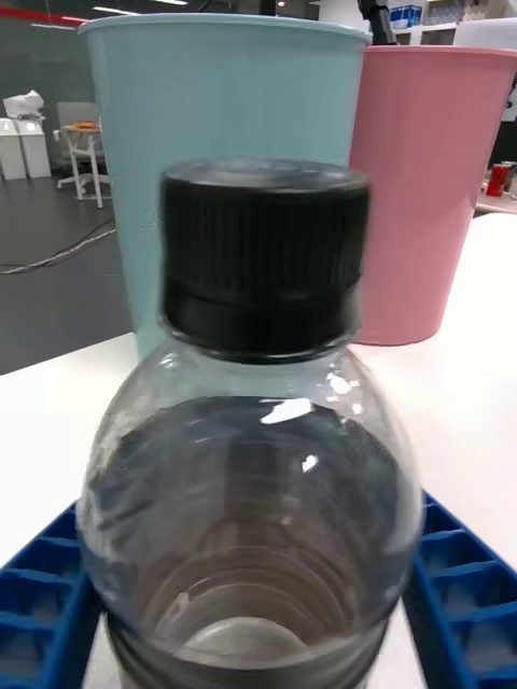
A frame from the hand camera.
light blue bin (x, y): (217, 128)
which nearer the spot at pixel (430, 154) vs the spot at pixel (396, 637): the spot at pixel (396, 637)
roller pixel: no roller in view
